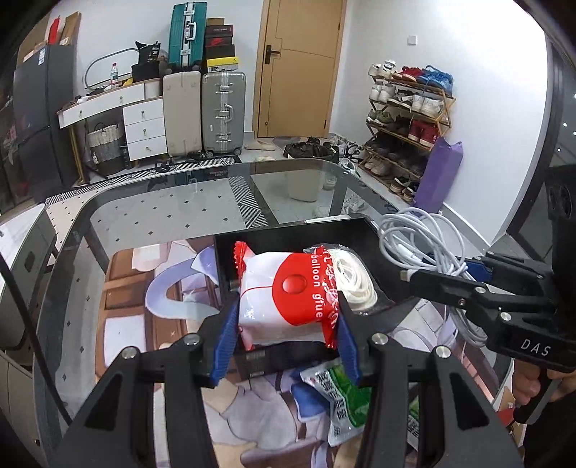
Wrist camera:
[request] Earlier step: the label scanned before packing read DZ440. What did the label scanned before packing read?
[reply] DZ440
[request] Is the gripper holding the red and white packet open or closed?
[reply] It is closed on the packet.
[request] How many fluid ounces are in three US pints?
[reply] Three US pints equal 48 US fluid ounces.
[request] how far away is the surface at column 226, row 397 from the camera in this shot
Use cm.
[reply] about 15 cm
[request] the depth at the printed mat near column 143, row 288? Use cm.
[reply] about 23 cm
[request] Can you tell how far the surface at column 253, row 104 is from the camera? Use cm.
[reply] about 197 cm
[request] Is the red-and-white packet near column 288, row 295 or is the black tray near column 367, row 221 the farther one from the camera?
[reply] the black tray
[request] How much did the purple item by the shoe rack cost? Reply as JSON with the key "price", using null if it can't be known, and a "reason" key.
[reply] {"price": null, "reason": "The photo does not show what the item cost."}
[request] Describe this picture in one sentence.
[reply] Black robot grippers work over a table with a patterned mat and a black container, one holding a red and white packet and another a bundle of pale cable, in a room with suitcases, a wooden door and a shoe rack.
